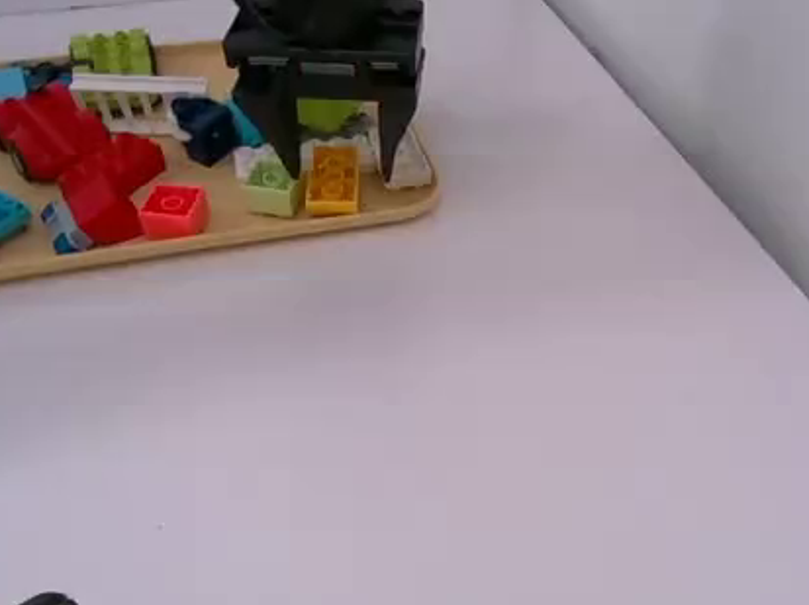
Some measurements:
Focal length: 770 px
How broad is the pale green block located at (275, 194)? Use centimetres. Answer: 3.8 cm
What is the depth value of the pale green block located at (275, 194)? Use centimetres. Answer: 48.8 cm
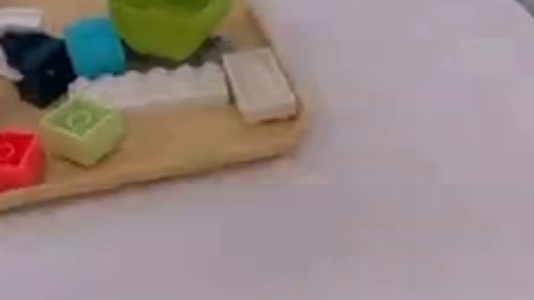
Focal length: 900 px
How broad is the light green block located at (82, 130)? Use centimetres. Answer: 4.5 cm
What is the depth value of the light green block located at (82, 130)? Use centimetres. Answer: 50.0 cm
